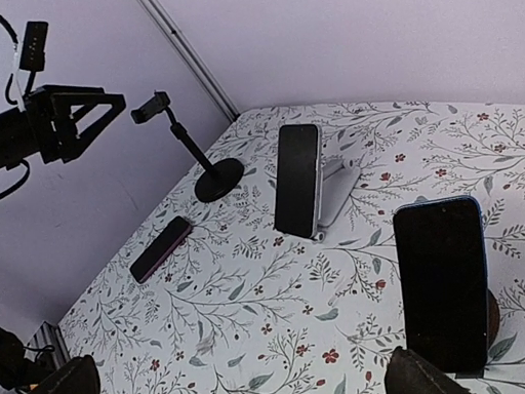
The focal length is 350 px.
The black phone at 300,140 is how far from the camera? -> In this image, the depth of the black phone at 300,140 is roughly 43.7 centimeters.
